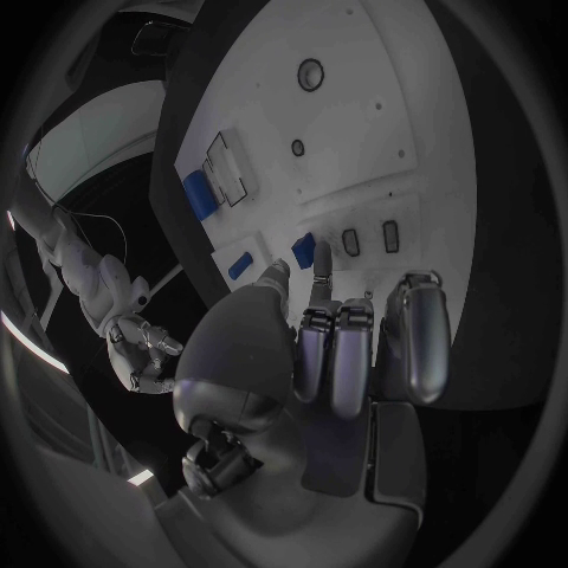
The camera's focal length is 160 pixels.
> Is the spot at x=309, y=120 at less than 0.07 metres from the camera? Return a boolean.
false
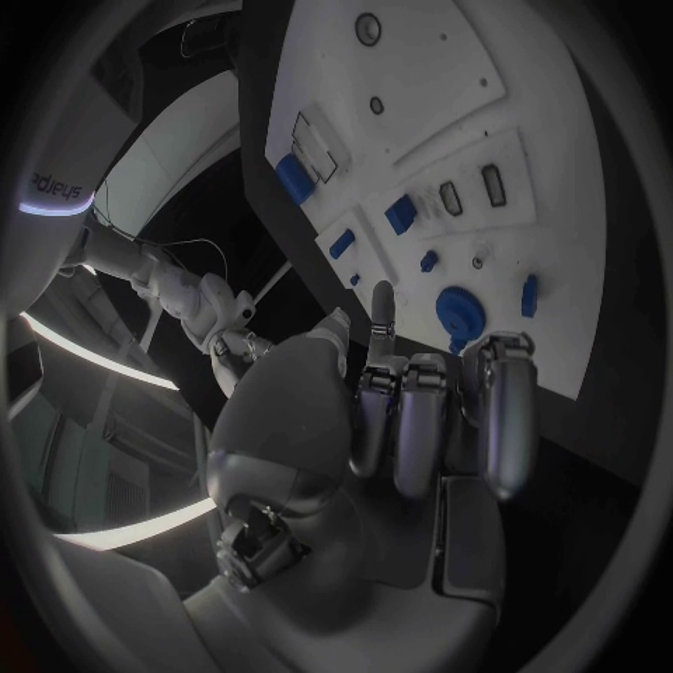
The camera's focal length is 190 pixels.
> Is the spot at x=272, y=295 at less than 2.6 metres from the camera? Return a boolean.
true
